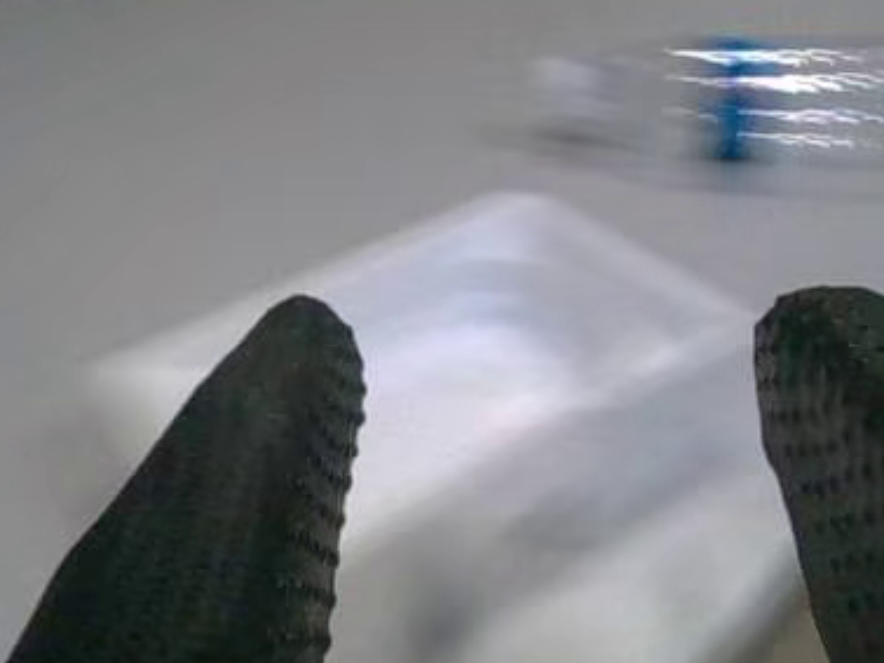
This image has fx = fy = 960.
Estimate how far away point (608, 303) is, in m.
0.328
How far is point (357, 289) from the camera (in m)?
0.337
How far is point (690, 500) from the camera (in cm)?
25.6
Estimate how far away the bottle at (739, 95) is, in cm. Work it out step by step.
Physical span: about 5.2 cm
Edge pixels: (739, 38), (739, 160)
Span in pixels = 160 - 38 = 122 px
Distance = focal length * physical span / span in pixels = 960 * 5.2 / 122 = 40.9 cm
